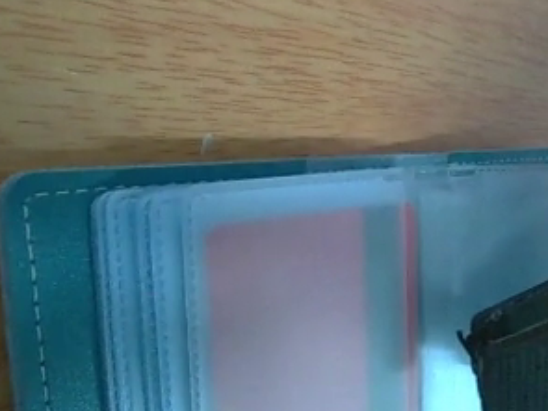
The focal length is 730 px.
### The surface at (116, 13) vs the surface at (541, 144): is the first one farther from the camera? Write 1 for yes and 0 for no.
0

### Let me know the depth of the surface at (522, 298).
6.0 inches

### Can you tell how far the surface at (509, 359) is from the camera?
5.2 inches

